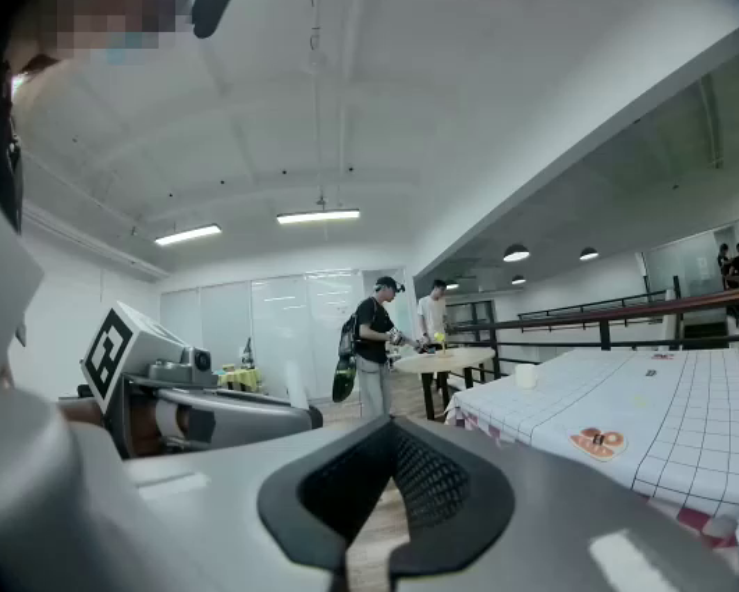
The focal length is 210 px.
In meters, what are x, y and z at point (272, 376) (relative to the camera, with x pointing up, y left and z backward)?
(-1.477, 1.854, -3.629)

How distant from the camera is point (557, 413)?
431 mm

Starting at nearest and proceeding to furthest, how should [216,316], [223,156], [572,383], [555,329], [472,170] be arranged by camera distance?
[572,383] < [472,170] < [223,156] < [216,316] < [555,329]

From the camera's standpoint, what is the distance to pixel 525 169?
1.388 meters

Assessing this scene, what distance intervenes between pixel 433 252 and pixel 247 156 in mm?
3241

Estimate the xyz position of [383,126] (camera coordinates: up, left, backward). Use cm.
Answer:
(233.9, -14.0, -249.7)

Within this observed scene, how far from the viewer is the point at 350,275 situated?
13.637ft

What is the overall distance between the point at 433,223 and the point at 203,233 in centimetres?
367.8

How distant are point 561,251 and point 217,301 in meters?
8.992

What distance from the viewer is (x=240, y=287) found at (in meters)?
3.891

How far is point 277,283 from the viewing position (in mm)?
3978

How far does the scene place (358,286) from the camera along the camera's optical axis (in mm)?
4135

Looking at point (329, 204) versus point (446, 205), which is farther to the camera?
point (329, 204)

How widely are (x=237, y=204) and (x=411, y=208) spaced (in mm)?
3288

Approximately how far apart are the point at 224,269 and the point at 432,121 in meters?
4.440

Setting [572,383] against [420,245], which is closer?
[572,383]

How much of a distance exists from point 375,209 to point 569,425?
4.267 meters

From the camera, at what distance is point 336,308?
3998 millimetres

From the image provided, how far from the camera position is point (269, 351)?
3719 millimetres

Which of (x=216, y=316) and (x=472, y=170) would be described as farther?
(x=216, y=316)

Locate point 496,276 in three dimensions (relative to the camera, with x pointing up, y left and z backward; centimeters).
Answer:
(70.3, -411.7, -616.1)

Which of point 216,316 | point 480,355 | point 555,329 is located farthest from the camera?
point 555,329

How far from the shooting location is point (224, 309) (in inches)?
148.78
